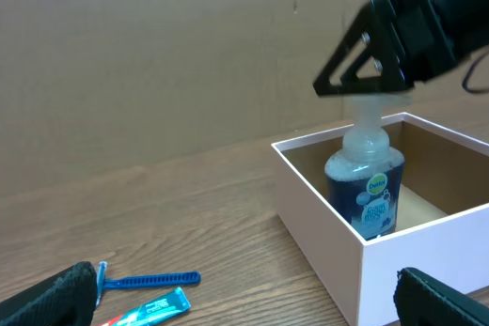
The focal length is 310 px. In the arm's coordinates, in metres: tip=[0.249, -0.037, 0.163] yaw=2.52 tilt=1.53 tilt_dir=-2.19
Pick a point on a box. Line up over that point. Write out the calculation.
Box: at (469, 235)
Going straight down, the gripper lands: below the image
Gap right in the image ≈ 0.152 m
Gap up in the image ≈ 0.104 m
Image right, in the arm's axes = (cos(yaw), sin(yaw)) = (cos(2.52), sin(2.52)) = (-0.813, 0.582)
Image up, in the arm's axes = (-sin(yaw), cos(yaw)) = (-0.582, -0.813)
Move = gap right * image right + gap up * image up = 0.152 * (-0.813, 0.582) + 0.104 * (-0.582, -0.813) = (-0.184, 0.004) m
New position = tip + move = (0.249, -0.037) + (-0.184, 0.004) = (0.065, -0.033) m
Length of the move = sqrt((-0.184)^2 + 0.004^2) = 0.184 m
Already lined up (within 0.02 m)? 0.184 >= 0.02, so no
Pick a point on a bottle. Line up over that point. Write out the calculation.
Bottle: at (365, 167)
Going straight down, the gripper lands: below the image
Gap right in the image ≈ 0.101 m
Gap up in the image ≈ 0.182 m
Image right, in the arm's axes = (cos(yaw), sin(yaw)) = (cos(2.52), sin(2.52)) = (-0.813, 0.582)
Image up, in the arm's axes = (-sin(yaw), cos(yaw)) = (-0.582, -0.813)
Move = gap right * image right + gap up * image up = 0.101 * (-0.813, 0.582) + 0.182 * (-0.582, -0.813) = (-0.188, -0.089) m
New position = tip + move = (0.249, -0.037) + (-0.188, -0.089) = (0.061, -0.126) m
Length of the move = sqrt((-0.188)^2 + (-0.089)^2) = 0.208 m
Already lined up (within 0.02 m)? 0.208 >= 0.02, so no
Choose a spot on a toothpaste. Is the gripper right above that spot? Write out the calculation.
Toothpaste: at (144, 318)
Going straight down, the gripper lands: below the image
Gap right in the image ≈ -0.116 m
Gap up in the image ≈ 0.112 m
Image right, in the arm's axes = (cos(yaw), sin(yaw)) = (cos(2.52), sin(2.52)) = (-0.813, 0.582)
Image up, in the arm's axes = (-sin(yaw), cos(yaw)) = (-0.582, -0.813)
Move = gap right * image right + gap up * image up = -0.116 * (-0.813, 0.582) + 0.112 * (-0.582, -0.813) = (0.029, -0.159) m
New position = tip + move = (0.249, -0.037) + (0.029, -0.159) = (0.278, -0.196) m
Length of the move = sqrt(0.029^2 + (-0.159)^2) = 0.162 m
Lined up (within 0.02 m)? 0.162 >= 0.02, so no
